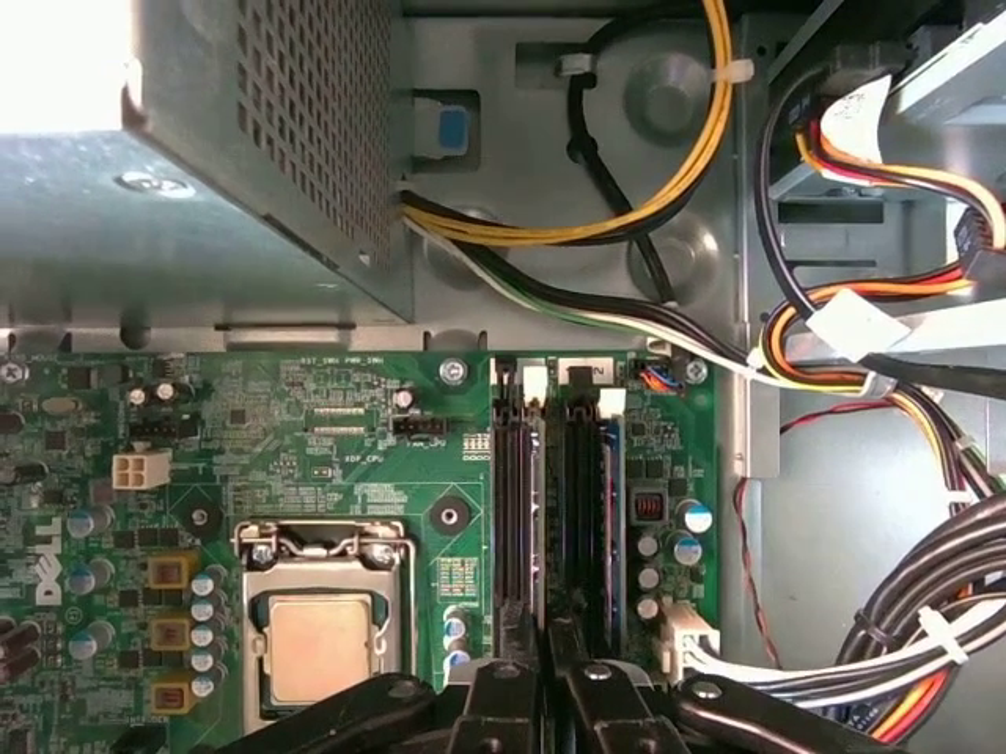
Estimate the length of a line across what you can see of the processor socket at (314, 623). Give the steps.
Real size ≈ 5.1 cm
Endpoints: (242, 627), (416, 618)
Size in the image = √((416 − 242)² + (627 − 618)²) = 174 px
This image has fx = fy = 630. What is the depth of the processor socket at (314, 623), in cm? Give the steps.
Distance from the camera = focal length × real size / size in the image = 630 × 5.1 / 174 = 18.5 cm
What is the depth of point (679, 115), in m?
0.197
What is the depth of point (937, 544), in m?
0.138
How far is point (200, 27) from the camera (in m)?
0.056
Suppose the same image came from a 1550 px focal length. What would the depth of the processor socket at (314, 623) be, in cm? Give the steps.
Distance from the camera = focal length × real size / size in the image = 1550 × 5.1 / 174 = 45.4 cm
